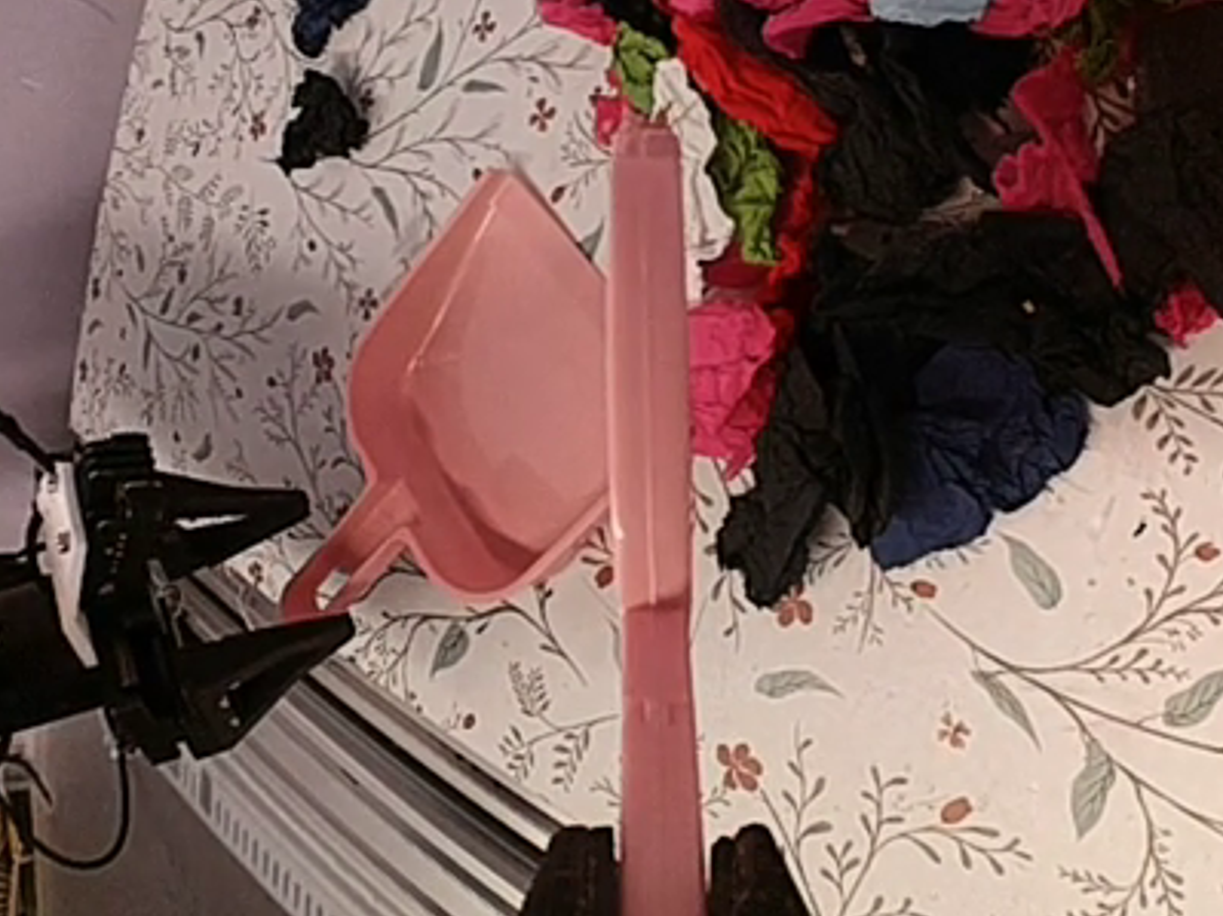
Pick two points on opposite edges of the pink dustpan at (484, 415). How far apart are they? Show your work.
Physical span ≈ 15.5 cm
Opposite edges: (436, 581), (547, 205)
Span in the image = √((547 − 436)² + (581 − 205)²) = 392 px
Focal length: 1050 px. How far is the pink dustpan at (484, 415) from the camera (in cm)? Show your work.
Depth = focal length × physical span ÷ span in the image = 1050 × 15.5 ÷ 392 = 41.5 cm
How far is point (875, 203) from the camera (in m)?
0.295
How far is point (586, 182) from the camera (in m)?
0.399
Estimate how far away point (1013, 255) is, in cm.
26.7
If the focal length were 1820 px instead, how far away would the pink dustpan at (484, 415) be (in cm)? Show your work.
Depth = focal length × physical span ÷ span in the image = 1820 × 15.5 ÷ 392 = 72.0 cm
